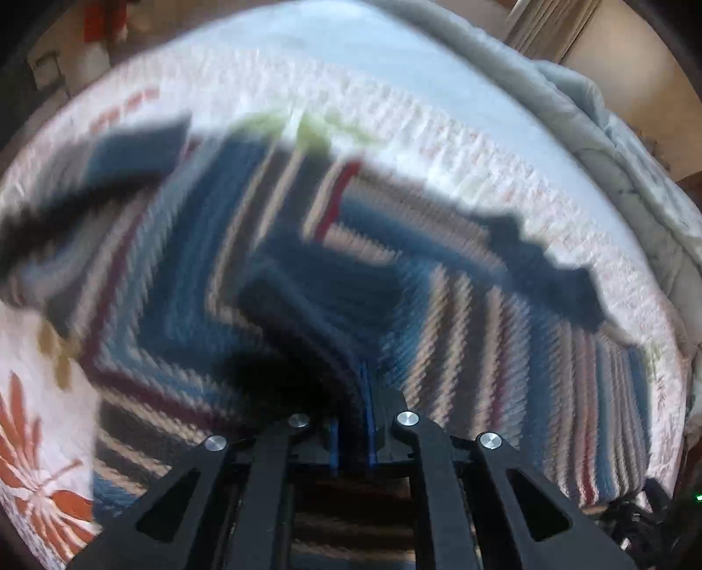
The distance from the camera to the surface at (537, 136) exceeds that to the surface at (146, 364) by 0.30 metres.
The depth of the surface at (250, 137) is 0.17 metres.
Measured from the camera, the surface at (509, 401) is 0.14 metres away.
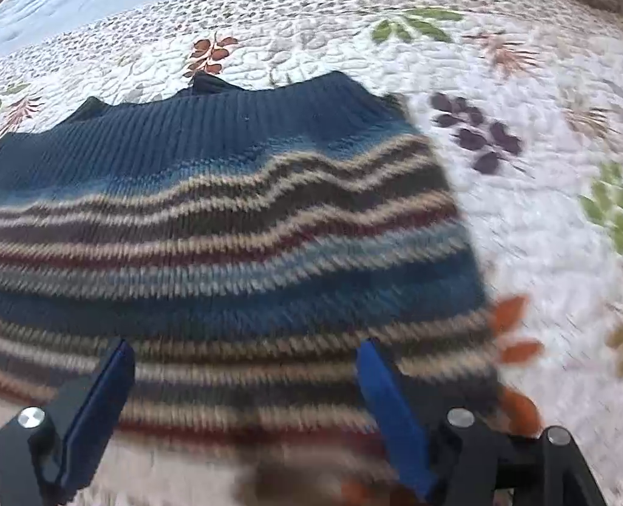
The distance from the camera to the surface at (333, 37) exceeds that to the surface at (86, 194) by 0.13 metres.
The depth of the surface at (194, 334) is 0.19 metres.
Measured from the camera, the surface at (175, 328) is 0.19 metres away.
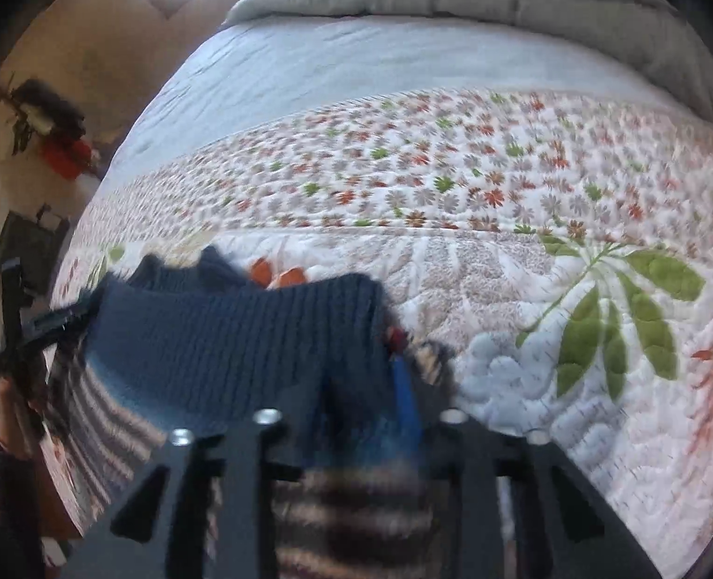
The distance from the camera to the surface at (272, 217) exceeds that to the surface at (365, 506) by 0.11 metres.
The depth of the surface at (301, 243) is 0.20 metres.
Measured from the camera, the surface at (449, 381) is 0.13 metres away.
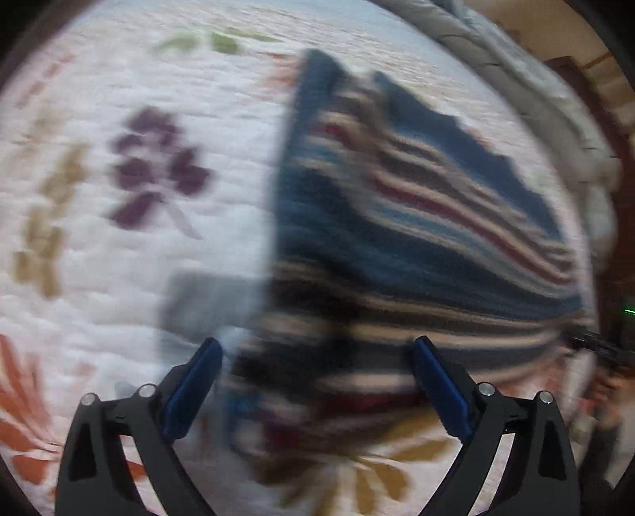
The depth of the surface at (243, 421) is 0.10 metres.
Measured from the camera, the surface at (176, 139) is 0.11 metres away.
